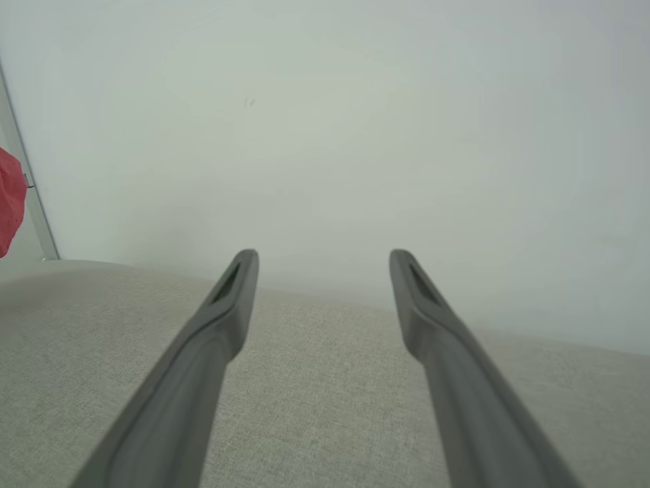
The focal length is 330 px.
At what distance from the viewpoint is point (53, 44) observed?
654 mm

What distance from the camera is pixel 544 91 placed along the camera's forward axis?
41.1 centimetres

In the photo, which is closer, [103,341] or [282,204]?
[103,341]

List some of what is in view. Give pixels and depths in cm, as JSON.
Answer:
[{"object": "pale wall", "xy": [361, 135], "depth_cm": 50.4}]

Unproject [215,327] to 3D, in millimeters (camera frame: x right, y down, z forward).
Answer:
(-27, 21, 81)

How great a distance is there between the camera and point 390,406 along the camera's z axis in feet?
0.841

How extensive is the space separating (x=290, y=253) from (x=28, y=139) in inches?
29.18

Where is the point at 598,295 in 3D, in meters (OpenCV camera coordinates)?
(0.390, 0.074, 0.466)

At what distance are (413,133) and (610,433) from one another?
0.394 metres

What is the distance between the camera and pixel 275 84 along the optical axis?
1.723 ft

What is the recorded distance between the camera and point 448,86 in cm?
44.5

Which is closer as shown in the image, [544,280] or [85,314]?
[85,314]

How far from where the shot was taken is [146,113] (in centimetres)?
62.9

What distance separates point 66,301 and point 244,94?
0.405m

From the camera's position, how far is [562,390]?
0.896 ft

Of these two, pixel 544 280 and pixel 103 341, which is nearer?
pixel 103 341

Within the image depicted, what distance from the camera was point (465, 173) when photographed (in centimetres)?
47.3

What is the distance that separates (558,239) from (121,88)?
31.73 inches
